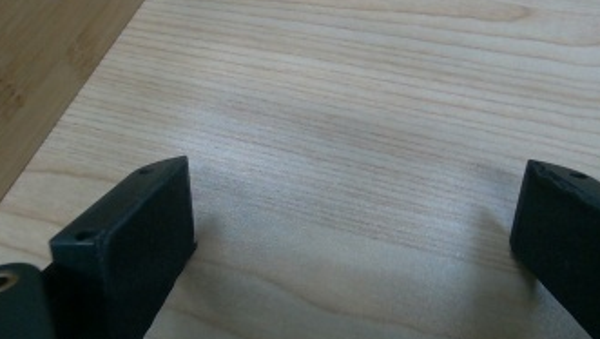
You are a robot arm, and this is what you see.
Question: If you measured straight from pixel (290, 113) to pixel (557, 220) with a ruler, what would you get, in cm?
Answer: 7.3 cm

Question: If you measured straight from pixel (125, 73) to pixel (129, 9) with a ruler, what would you get, in cm?
Answer: 2.6 cm

Question: If you measured straight from pixel (145, 271) to pixel (209, 111) with a ruler, what would you get, in cm?
Answer: 6.0 cm

Question: Pixel (557, 220) nearer to the lens than pixel (129, 9)?
Answer: yes

Question: What's the z-distance of pixel (145, 271) from the camera, in cm?
Answer: Estimated at 7.1 cm.

Question: i need the depth for pixel (209, 111)
Use cm.
Answer: Around 11.9 cm.

